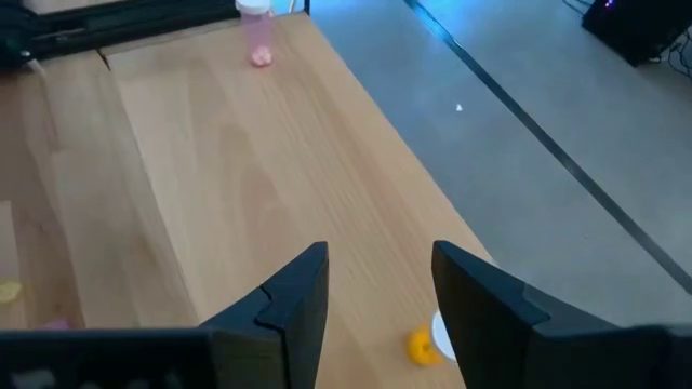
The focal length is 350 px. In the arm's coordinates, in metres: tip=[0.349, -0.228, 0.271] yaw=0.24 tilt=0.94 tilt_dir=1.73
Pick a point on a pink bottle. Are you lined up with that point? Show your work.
Pink bottle: at (255, 32)
Spot straight below the gripper: (346, 337)
Offset right in the picture ≈ -0.085 m
Offset up in the picture ≈ 0.232 m
Picture right, in the arm's axes = (cos(yaw), sin(yaw)) = (cos(0.24), sin(0.24)) = (0.971, 0.238)
Picture up, in the arm's axes = (-sin(yaw), cos(yaw)) = (-0.238, 0.971)
Move = offset right × picture right + offset up × picture up = -0.085 × (0.971, 0.238) + 0.232 × (-0.238, 0.971) = (-0.138, 0.205) m
Goal = tip + move = (0.349, -0.228) + (-0.138, 0.205) = (0.211, -0.023) m
Length of the move = √((-0.138)² + 0.205²) = 0.247 m
Lined up (within 0.02 m)? 0.247 ≥ 0.02, so no
